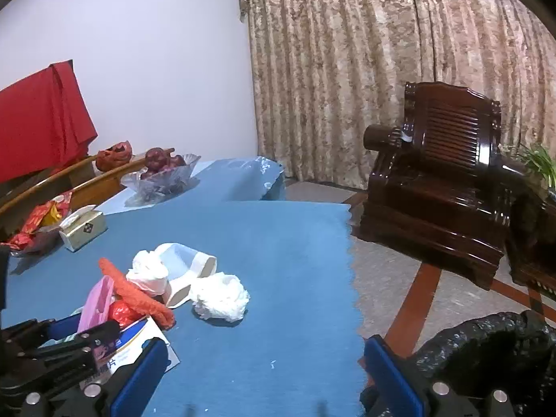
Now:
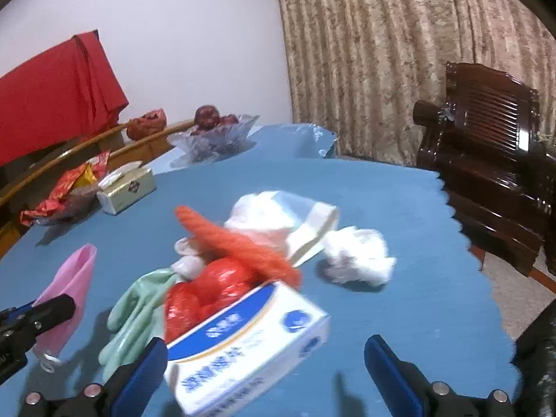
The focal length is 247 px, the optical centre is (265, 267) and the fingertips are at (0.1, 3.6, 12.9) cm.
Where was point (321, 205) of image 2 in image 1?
[202, 255]
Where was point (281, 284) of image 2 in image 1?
[150, 320]
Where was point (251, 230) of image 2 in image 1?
[137, 280]
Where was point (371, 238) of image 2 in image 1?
[232, 282]
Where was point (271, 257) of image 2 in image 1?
[140, 302]
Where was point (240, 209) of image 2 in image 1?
[134, 263]
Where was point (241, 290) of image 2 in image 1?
[125, 323]
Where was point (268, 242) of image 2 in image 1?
[148, 288]
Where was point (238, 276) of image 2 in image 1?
[124, 313]
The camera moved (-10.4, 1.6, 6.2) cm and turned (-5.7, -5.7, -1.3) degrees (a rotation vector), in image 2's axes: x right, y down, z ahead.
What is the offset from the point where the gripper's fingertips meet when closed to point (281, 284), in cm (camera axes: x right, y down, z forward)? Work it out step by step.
In image 1: (150, 320)
Lens distortion: too large to triangulate
Depth ≈ 17.4 cm
Right of the camera = (x − centre x) × depth / focal length = (281 − 265) × 17.4 / 247 = 1.1 cm
Down from the camera = (y − centre y) × depth / focal length = (284 − 267) × 17.4 / 247 = 1.2 cm
From the fingertips = (right, down, depth) − fingertips = (1.1, 1.2, 17.4) − (0.1, 3.6, 12.9) = (1.0, -2.4, 4.5) cm
If I closed now, would that point be between the fingertips? no
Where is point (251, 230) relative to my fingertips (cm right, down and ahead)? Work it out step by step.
In image 1: (137, 280)
Lens distortion: too large to triangulate
Depth ≈ 19.2 cm
Right of the camera = (x − centre x) × depth / focal length = (251 − 265) × 19.2 / 247 = -1.1 cm
Down from the camera = (y − centre y) × depth / focal length = (230 − 267) × 19.2 / 247 = -2.9 cm
From the fingertips = (right, down, depth) − fingertips = (-1.1, -2.9, 19.2) − (0.1, 3.6, 12.9) = (-1.2, -6.5, 6.3) cm
If I closed now, would that point be between the fingertips? no
